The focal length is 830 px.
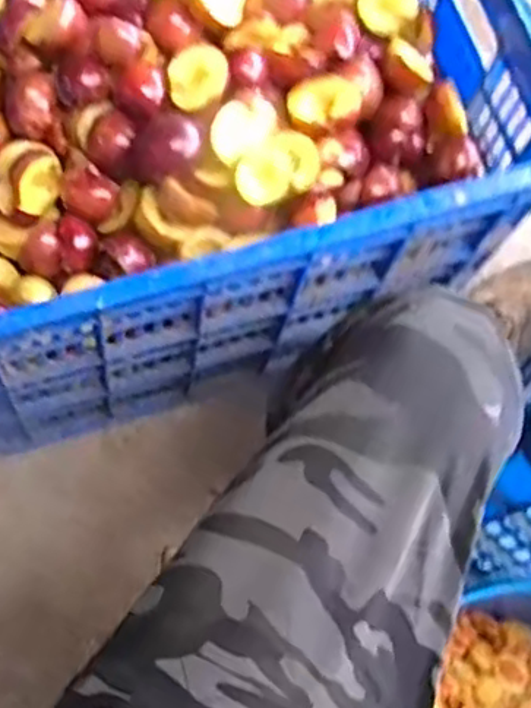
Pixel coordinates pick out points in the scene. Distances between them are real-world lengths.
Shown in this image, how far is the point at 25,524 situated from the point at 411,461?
521 mm

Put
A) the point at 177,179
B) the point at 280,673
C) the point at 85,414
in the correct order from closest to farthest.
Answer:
the point at 280,673, the point at 177,179, the point at 85,414

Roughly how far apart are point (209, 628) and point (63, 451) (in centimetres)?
47.0

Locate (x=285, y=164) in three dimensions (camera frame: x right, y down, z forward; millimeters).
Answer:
(13, -148, 702)

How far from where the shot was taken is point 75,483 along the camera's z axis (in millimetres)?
828

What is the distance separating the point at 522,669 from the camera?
70.2 cm

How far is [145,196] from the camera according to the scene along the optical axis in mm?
722

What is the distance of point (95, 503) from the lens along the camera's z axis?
0.83 metres

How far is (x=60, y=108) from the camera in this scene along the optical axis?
74.0cm

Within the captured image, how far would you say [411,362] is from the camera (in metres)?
0.42

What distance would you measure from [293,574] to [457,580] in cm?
9.2

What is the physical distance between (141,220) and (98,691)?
42.5cm

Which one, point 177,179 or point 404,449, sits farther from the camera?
point 177,179

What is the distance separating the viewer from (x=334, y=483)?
41.0 centimetres

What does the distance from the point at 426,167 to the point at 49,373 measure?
15.74 inches

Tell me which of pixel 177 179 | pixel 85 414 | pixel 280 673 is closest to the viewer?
pixel 280 673

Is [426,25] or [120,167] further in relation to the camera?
[426,25]

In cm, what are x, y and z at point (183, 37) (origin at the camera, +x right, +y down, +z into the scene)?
(-7.4, -26.7, 75.5)

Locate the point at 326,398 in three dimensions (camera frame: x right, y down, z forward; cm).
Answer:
(3.0, 2.4, 43.4)

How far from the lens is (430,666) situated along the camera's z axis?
0.45 meters

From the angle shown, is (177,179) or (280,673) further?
(177,179)

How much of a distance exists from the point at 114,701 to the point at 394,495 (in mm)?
172

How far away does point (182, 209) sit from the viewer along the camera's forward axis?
69.8 centimetres
